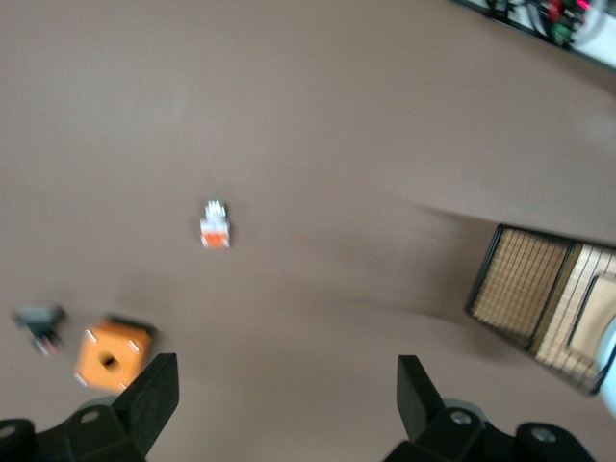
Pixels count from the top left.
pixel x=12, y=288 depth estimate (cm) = 54.1
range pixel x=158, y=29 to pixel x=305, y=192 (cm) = 30.3
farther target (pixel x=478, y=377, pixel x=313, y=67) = pixel x=478, y=377
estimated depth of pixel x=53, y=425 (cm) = 57.8
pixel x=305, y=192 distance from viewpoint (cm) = 56.5
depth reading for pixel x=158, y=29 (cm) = 51.0
